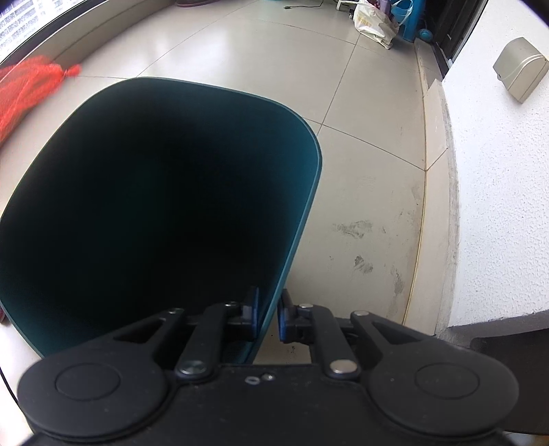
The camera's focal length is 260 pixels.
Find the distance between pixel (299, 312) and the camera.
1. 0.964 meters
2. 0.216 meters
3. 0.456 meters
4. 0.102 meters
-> 4. 0.102 meters
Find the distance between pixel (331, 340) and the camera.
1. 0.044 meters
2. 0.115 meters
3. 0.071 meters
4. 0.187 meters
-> 3. 0.071 meters
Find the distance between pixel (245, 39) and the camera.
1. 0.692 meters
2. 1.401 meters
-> 1. 0.692 meters
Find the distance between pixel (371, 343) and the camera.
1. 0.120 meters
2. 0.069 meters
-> 2. 0.069 meters
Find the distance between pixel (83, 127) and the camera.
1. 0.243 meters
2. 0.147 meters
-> 2. 0.147 meters
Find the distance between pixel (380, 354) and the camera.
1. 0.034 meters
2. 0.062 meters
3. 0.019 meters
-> 2. 0.062 meters
